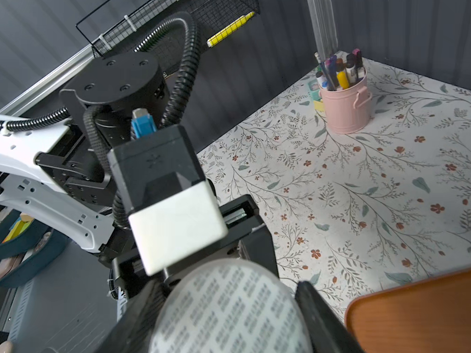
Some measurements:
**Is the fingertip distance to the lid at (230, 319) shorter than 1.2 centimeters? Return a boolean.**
false

